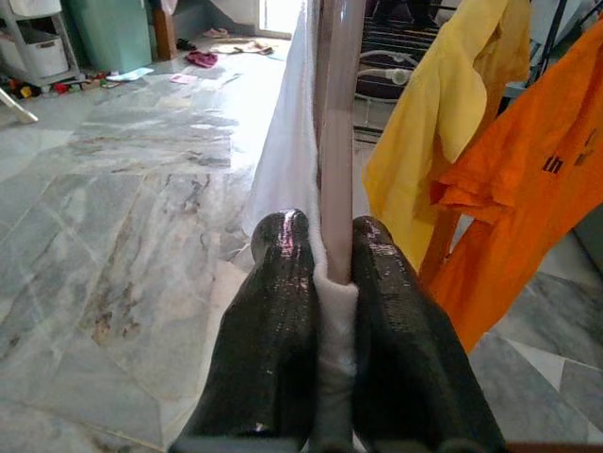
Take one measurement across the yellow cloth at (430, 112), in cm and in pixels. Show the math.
Actual size ≈ 8.8 cm
Edges: (402, 96), (473, 136)
Apparent size = √((473 - 402)² + (136 - 96)²) = 81 px
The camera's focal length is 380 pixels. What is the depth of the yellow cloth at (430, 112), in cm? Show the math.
Distance = focal length × actual size / apparent size = 380 × 8.8 / 81 = 41.3 cm
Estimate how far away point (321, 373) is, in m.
0.07
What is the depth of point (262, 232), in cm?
7.9
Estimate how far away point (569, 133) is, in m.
0.45
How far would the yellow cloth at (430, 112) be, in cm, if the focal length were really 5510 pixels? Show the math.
Distance = focal length × actual size / apparent size = 5510 × 8.8 / 81 = 598.6 cm
